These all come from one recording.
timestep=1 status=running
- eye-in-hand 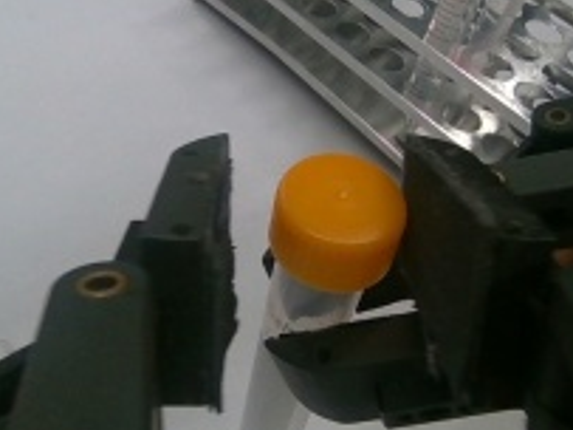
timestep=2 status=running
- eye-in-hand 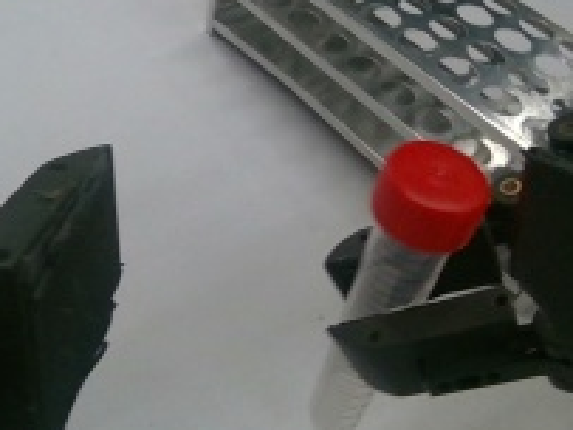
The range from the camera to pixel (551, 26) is 31 centimeters.
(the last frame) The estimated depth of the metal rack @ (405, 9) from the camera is 31 centimeters.
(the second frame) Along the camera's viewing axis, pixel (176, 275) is 27 centimeters out.
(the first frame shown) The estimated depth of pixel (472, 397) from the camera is 8 centimeters.
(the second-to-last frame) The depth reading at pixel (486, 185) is 8 centimeters.
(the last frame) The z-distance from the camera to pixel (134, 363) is 24 centimeters.
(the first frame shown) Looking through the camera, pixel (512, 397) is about 8 centimeters away.
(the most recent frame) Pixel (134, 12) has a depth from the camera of 38 centimeters.
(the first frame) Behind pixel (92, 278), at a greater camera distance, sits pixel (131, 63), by 25 centimeters.
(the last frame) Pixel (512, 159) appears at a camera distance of 28 centimeters.
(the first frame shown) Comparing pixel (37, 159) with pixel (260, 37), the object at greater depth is pixel (260, 37).
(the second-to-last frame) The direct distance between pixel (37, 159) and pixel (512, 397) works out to 24 centimeters.
